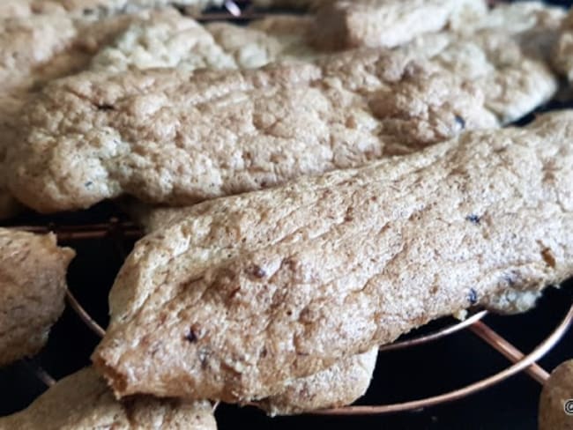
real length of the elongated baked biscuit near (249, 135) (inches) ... 3.7
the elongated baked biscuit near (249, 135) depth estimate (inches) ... 8.2
